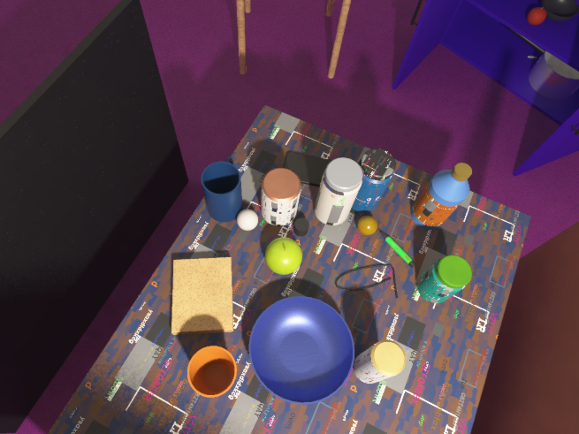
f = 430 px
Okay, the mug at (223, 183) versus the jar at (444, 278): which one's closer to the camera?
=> Closer: the jar
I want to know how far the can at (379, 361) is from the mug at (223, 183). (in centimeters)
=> Looks like 45.4 centimetres.
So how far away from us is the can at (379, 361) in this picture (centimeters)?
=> Looks like 63.7 centimetres.
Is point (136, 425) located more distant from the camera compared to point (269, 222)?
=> nope
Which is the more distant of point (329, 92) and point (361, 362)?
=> Point (329, 92) sits farther back.
